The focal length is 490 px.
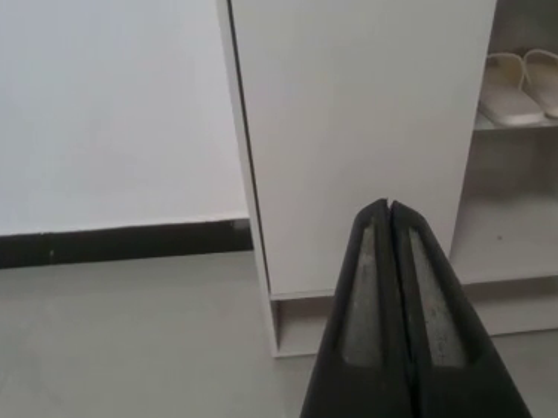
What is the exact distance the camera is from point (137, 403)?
0.780 meters

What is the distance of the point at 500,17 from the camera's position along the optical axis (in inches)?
30.71

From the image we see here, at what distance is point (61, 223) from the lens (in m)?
0.980

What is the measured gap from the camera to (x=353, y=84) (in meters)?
0.548

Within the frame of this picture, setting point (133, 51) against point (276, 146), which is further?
point (133, 51)

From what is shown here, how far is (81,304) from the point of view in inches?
37.09

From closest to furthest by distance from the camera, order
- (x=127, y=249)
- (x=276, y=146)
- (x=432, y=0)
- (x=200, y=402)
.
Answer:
(x=432, y=0) < (x=276, y=146) < (x=200, y=402) < (x=127, y=249)

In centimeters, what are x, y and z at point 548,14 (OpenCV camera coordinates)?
(45.2, -33.0, 77.8)

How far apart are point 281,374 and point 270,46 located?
1.699 feet

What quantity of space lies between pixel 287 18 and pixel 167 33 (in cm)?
34.3

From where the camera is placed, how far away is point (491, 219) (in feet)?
2.710

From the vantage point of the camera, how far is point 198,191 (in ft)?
3.118

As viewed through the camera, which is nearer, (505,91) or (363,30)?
(363,30)

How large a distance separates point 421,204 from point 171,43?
18.08 inches

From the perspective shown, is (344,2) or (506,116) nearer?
(344,2)

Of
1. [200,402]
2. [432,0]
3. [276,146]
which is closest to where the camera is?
[432,0]

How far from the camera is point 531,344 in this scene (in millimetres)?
785

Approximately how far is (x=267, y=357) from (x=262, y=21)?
0.541 meters

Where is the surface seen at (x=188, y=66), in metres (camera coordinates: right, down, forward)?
(-0.140, -0.226, 0.816)

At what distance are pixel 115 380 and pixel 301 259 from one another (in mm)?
375

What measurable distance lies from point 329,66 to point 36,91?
1.729ft

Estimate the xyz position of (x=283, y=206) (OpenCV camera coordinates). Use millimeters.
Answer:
(8, -3, 654)

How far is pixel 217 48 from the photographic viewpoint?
0.795 m
